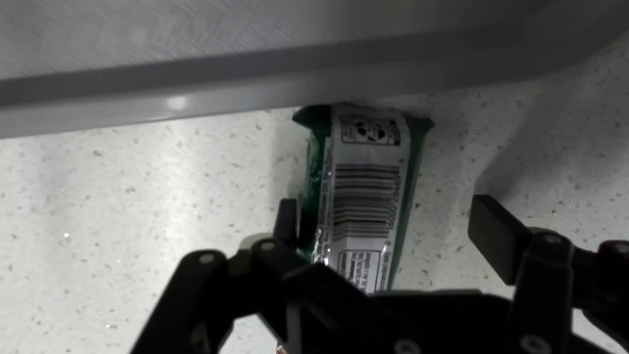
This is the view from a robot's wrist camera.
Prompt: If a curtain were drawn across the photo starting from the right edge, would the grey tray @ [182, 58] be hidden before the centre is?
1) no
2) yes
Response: 1)

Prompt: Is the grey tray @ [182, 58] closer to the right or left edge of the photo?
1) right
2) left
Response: 2)

